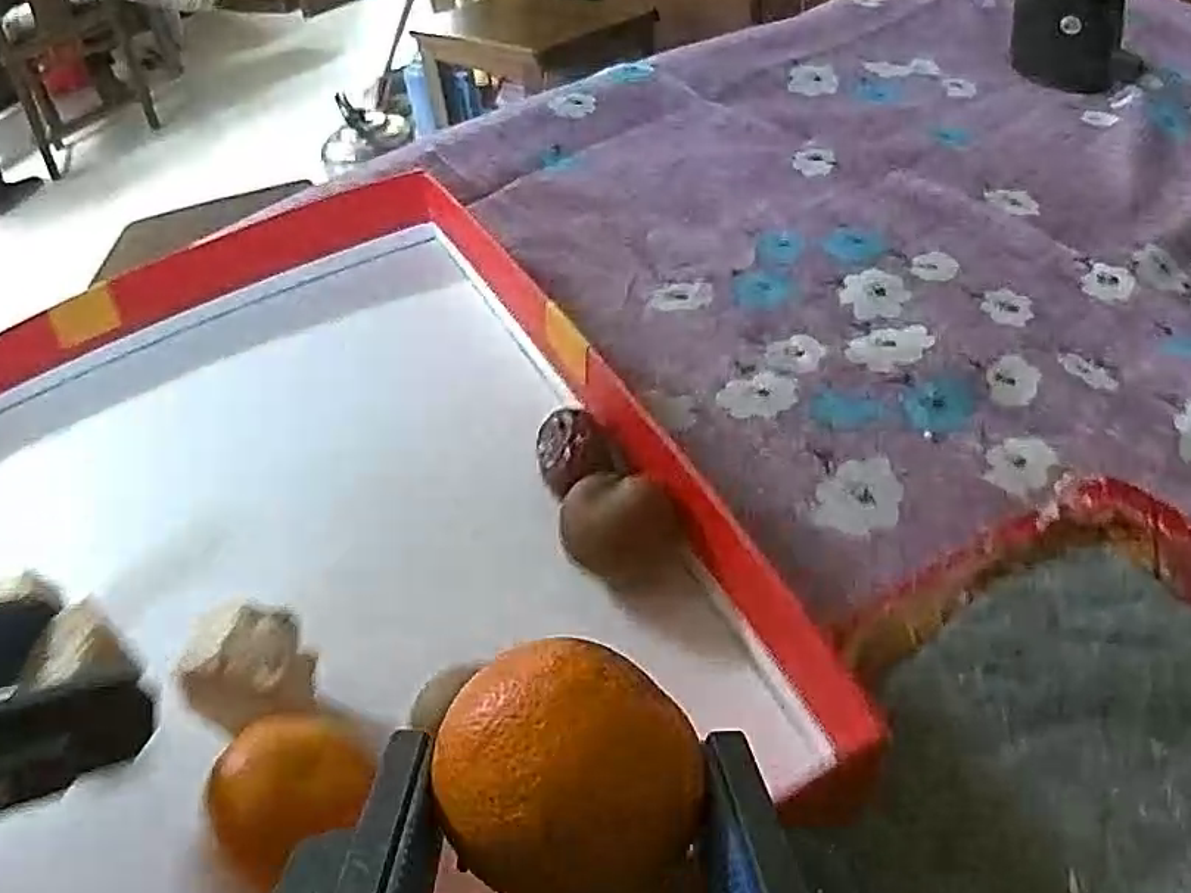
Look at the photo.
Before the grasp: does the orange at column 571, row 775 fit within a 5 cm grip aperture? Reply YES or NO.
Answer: YES
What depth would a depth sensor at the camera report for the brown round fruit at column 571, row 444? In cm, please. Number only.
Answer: 21.2
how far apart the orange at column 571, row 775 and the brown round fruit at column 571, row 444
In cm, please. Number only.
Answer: 12.2
